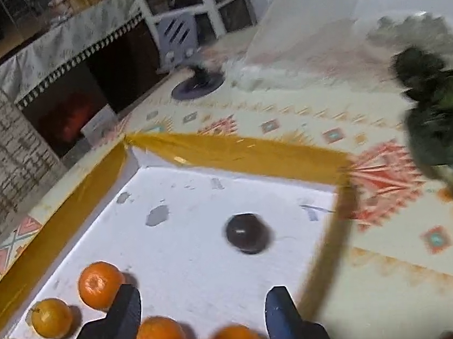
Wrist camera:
Suppose the image were accidentally flipped top-to-bottom. On which side of centre would the orange near (99, 282) then be, left or right?
left

After rotating this photo by 360 degrees, is the orange near (99, 282) to the left or right of the dark round fruit near (246, 230)?
left

